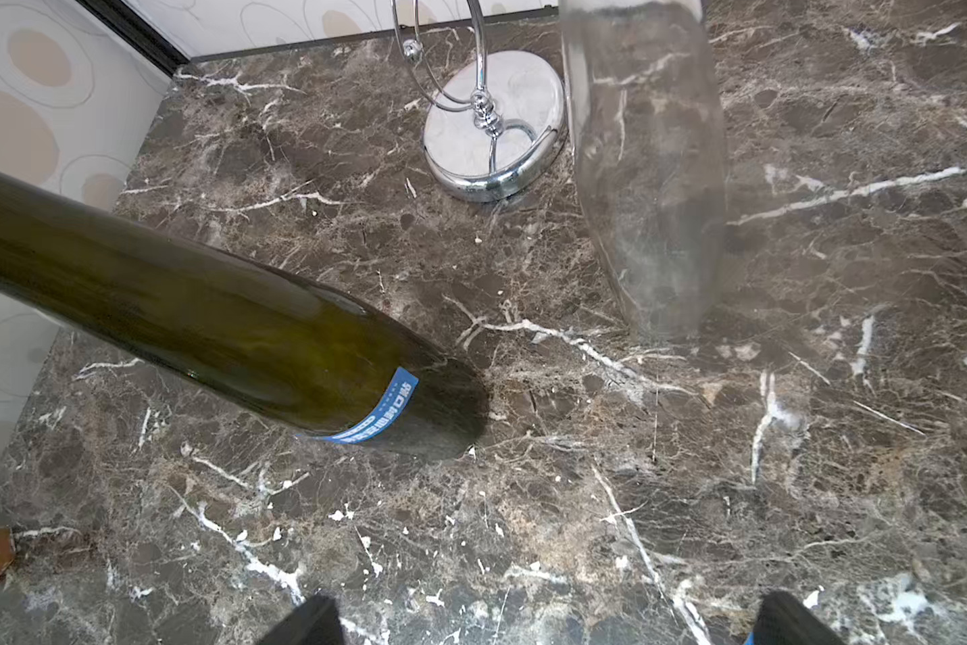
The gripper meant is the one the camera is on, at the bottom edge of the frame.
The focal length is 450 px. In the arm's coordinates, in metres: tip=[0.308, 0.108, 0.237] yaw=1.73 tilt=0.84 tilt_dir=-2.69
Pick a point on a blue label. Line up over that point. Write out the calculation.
Blue label: at (403, 383)
Where the gripper would land: (653, 555)
Error right in the picture: about -0.124 m
Error up in the picture: about 0.089 m
Picture right, in the arm's axes = (cos(yaw), sin(yaw)) = (cos(1.73), sin(1.73)) = (-0.159, 0.987)
Picture up, in the arm's axes = (-sin(yaw), cos(yaw)) = (-0.987, -0.159)
Move = error right * picture right + error up * picture up = -0.124 * (-0.159, 0.987) + 0.089 * (-0.987, -0.159) = (-0.068, -0.137) m
Target = tip + move = (0.308, 0.108) + (-0.068, -0.137) = (0.240, -0.029) m
Distance to move = sqrt((-0.068)^2 + (-0.137)^2) = 0.153 m
Lined up to begin with (within 0.02 m)? 0.153 >= 0.02, so no
